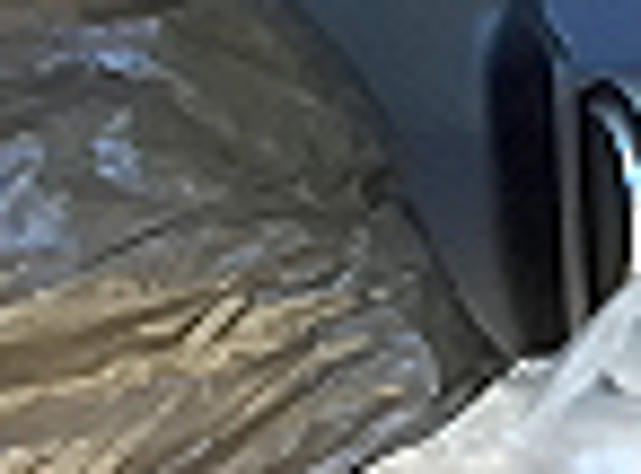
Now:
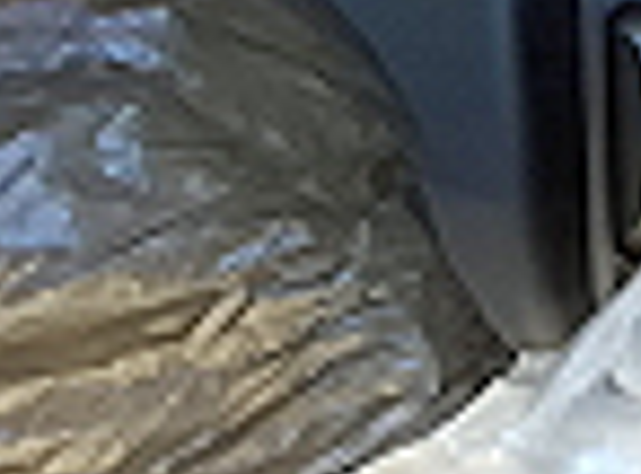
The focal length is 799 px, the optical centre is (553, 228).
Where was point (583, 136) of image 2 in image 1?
[558, 212]
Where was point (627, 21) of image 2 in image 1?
[599, 102]
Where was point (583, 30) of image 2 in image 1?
[557, 109]
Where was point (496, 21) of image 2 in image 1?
[471, 100]
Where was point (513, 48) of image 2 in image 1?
[488, 126]
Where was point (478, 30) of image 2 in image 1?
[453, 109]
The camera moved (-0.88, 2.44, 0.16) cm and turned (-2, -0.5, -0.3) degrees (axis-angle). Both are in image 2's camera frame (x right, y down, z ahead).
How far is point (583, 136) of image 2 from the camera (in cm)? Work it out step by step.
In image 1: (558, 212)
Lens distortion: small
With the camera's turn undone = (558, 212) rotated by (2, 0.5, 0.3) degrees = (565, 184)
Parallax in y = 184 - 136 = 48 px
Pixels from centre = 184 - 228 = -44 px
Depth = (focal length * move down - pixels from centre * move ahead) / parallax = (799 * 2.44 - (-44) * 0.16) / 48 = (1949.56 - (-7.04)) / 48 = 1956.6 / 48 = 40.8 cm
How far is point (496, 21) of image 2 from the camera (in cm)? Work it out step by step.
In image 1: (471, 100)
Lens distortion: small
With the camera's turn undone = (471, 100) rotated by (2, 0.5, 0.3) degrees = (478, 71)
Parallax in y = 71 - 21 = 50 px
Pixels from centre = 71 - 228 = -157 px
Depth = (focal length * move down - pixels from centre * move ahead) / parallax = (799 * 2.44 - (-157) * 0.16) / 50 = (1949.56 - (-25.12)) / 50 = 1974.68 / 50 = 39.5 cm
